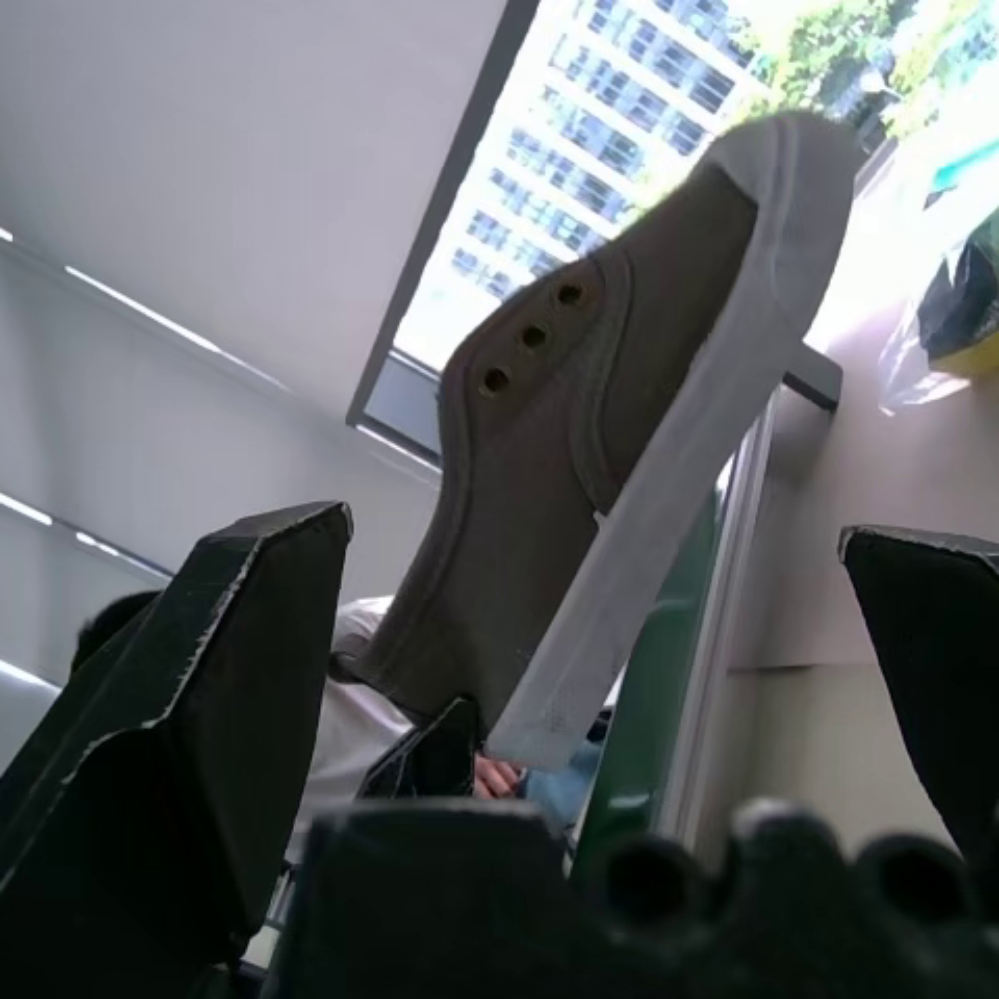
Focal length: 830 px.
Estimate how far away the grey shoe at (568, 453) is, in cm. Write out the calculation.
True span ≈ 14.5 cm
Edge pixels: (424, 715), (751, 123)
Span in the image = sqrt((751 - 424)^2 + (715 - 123)^2) = 676 px
Depth = focal length * true span / span in the image = 830 * 14.5 / 676 = 17.8 cm
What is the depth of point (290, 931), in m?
0.04
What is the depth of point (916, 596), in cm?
8.7
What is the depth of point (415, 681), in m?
0.19
